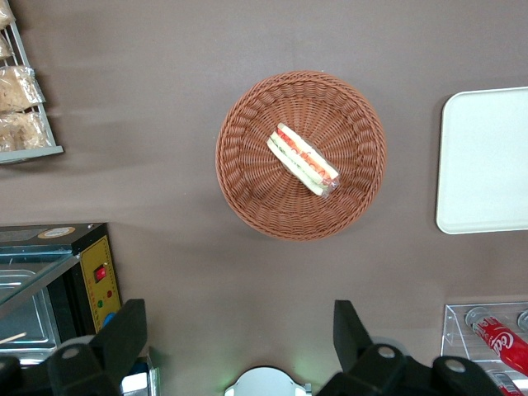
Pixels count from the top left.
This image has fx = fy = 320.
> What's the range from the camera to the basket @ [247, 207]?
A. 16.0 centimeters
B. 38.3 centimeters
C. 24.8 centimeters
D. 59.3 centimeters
D
